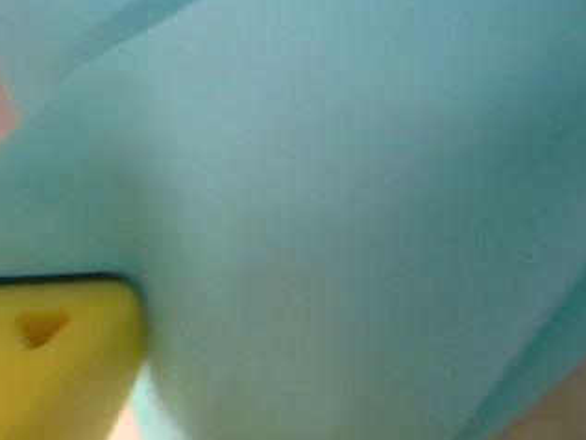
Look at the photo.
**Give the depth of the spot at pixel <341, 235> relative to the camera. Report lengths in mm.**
Its depth is about 65 mm.

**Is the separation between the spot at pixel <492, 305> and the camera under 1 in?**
Nope.

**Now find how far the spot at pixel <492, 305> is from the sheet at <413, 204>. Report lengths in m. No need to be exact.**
About 0.01 m.

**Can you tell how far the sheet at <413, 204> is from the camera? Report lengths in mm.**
59 mm.

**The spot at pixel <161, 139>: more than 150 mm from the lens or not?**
Nope.

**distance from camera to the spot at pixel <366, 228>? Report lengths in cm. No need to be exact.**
The spot at pixel <366, 228> sits about 6 cm away.

